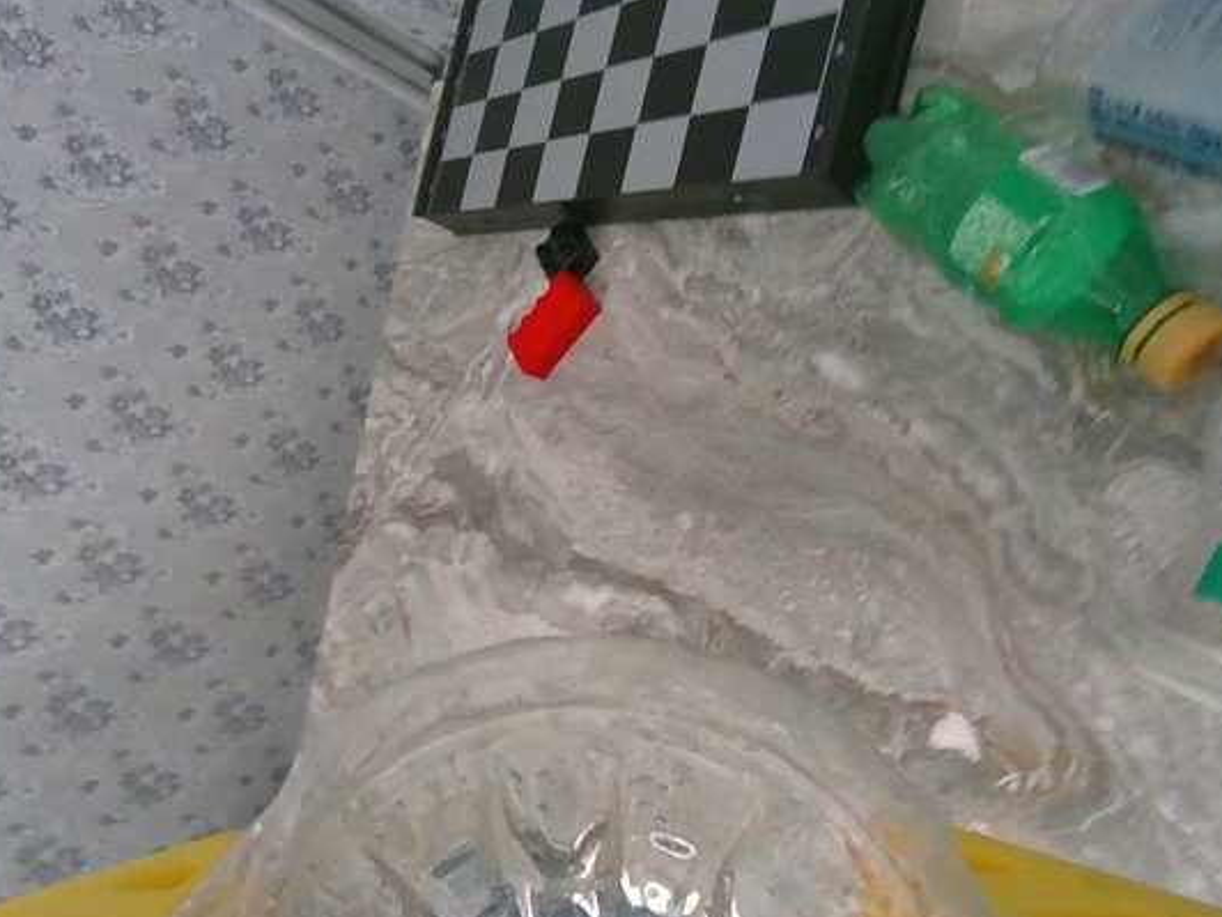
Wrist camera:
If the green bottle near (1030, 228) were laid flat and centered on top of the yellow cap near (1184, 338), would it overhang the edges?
yes
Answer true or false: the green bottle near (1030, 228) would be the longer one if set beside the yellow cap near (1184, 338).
true
